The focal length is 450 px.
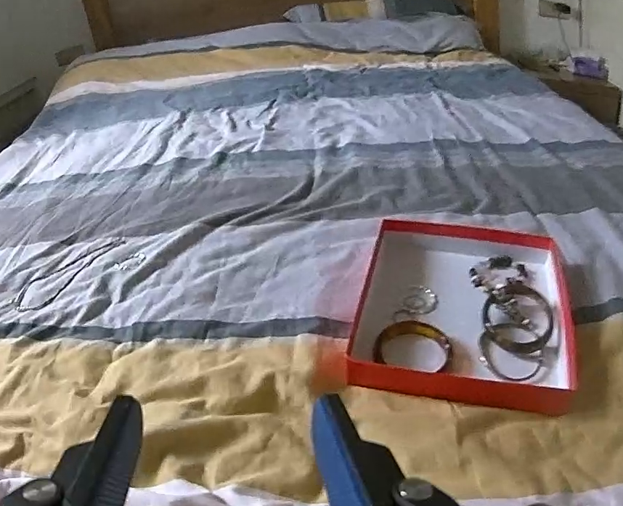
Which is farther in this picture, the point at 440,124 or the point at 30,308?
the point at 440,124

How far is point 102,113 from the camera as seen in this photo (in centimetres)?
122.1

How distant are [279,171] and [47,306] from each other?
16.47 inches

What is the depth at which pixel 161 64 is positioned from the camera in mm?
1467

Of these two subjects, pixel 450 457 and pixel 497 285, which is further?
pixel 497 285

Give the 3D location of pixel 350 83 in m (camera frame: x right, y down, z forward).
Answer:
(0.120, -0.468, 1.173)

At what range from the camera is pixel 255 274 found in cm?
50.6

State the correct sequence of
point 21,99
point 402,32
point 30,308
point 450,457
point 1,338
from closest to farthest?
point 450,457 < point 1,338 < point 30,308 < point 402,32 < point 21,99

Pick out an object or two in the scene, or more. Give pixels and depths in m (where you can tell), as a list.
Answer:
- shallow tray (459, 385): 0.337 m
- glossy amber bangle (412, 346)
- bed (234, 381): 0.370 m

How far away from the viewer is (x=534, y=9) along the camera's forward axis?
5.483 feet

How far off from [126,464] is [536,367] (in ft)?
1.247

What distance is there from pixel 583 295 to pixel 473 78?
0.927m

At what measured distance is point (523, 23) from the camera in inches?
67.61

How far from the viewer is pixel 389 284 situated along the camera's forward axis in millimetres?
474

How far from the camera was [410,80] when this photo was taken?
115.3 centimetres

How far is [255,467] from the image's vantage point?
0.307 metres

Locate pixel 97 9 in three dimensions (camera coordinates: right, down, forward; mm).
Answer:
(-931, -1170, 1686)

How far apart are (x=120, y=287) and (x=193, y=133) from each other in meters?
0.516
